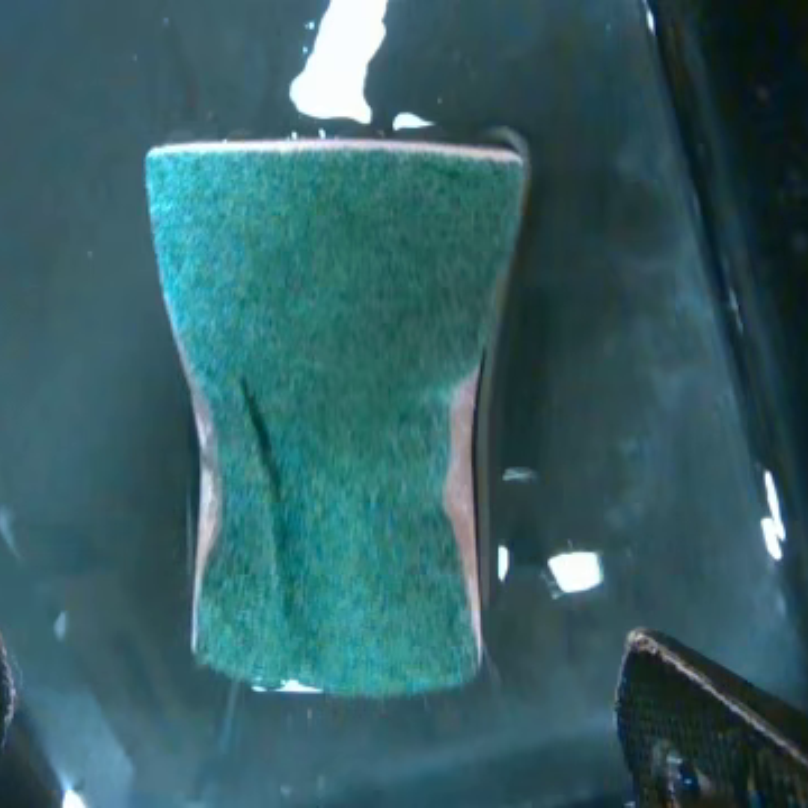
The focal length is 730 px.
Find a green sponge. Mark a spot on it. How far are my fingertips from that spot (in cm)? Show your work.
Where the fingertips would meet: pixel (308, 668), depth ≈ 9.5 cm
Green sponge: pixel (333, 239), depth ≈ 10.6 cm
Ahead = object depth − fingertip depth = 10.6 − 9.5 = 1.1 cm
Right of the fingertips ≈ 0.4 cm
Down from the fingertips ≈ -5.8 cm
Total distance = √(ahead² + right² + down²) = √(1.1² + 0.4² + (-5.8)²) = 5.9 cm
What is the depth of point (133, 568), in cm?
15.7
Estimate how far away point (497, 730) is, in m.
0.163
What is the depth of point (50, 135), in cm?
13.1
